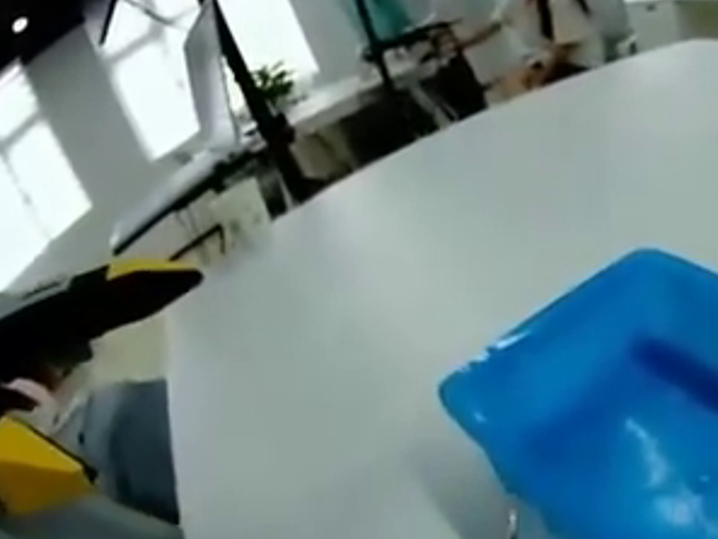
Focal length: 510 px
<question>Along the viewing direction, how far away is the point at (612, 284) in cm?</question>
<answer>about 20.7 cm</answer>
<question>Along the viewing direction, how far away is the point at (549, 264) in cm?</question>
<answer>about 32.9 cm</answer>
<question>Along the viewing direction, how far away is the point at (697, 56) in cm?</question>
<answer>about 73.2 cm</answer>
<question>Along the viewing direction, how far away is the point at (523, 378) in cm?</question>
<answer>about 20.2 cm</answer>
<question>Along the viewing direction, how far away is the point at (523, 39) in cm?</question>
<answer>about 206.8 cm</answer>
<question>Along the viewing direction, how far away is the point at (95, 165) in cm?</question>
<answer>about 383.3 cm</answer>
